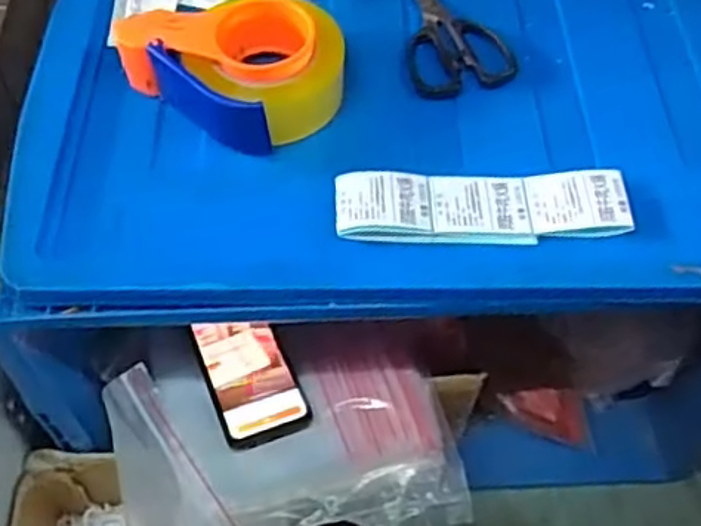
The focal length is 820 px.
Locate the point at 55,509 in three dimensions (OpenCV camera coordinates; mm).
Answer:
(-305, 252, 866)

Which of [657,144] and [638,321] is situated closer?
[657,144]

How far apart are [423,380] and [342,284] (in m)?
0.241

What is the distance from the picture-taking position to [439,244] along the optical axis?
0.590 meters

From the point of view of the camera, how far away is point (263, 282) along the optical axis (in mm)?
575

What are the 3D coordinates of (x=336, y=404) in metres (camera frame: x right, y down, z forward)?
(-0.013, 0.125, 0.747)

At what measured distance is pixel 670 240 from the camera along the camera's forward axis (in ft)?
1.939

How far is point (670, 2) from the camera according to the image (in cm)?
75.3

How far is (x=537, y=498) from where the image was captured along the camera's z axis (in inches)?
36.76

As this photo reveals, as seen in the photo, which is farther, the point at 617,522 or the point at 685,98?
the point at 617,522

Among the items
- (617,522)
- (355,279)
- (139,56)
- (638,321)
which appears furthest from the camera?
(617,522)

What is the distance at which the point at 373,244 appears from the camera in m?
0.583

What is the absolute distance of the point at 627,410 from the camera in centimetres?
95.6

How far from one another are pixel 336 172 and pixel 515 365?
412 millimetres

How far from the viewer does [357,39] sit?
71.3cm

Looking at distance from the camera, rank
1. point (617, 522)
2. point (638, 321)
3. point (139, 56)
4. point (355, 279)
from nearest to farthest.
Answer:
point (355, 279) < point (139, 56) < point (638, 321) < point (617, 522)

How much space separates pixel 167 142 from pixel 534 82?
1.016ft

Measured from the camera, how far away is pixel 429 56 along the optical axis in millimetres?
697

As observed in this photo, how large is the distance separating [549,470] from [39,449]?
532mm

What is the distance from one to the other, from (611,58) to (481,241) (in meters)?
0.241

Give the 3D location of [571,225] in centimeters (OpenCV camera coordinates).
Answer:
(15.9, -2.8, 59.7)

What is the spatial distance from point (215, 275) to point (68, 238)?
0.108 m
